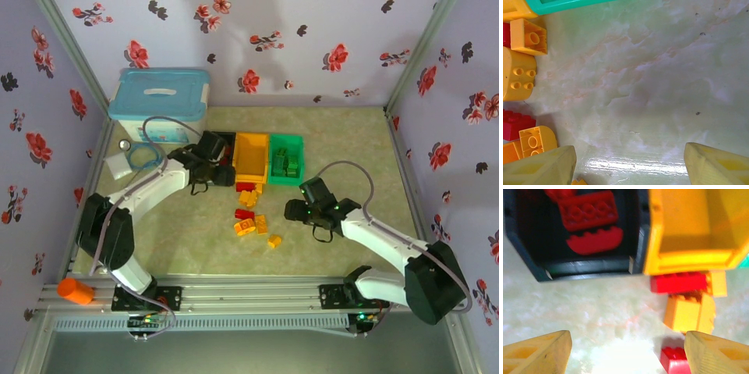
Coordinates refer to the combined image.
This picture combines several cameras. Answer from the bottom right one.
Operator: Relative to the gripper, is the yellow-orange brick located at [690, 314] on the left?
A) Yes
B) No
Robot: B
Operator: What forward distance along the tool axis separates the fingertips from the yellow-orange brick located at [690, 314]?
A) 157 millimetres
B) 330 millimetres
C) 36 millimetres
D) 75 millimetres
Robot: D
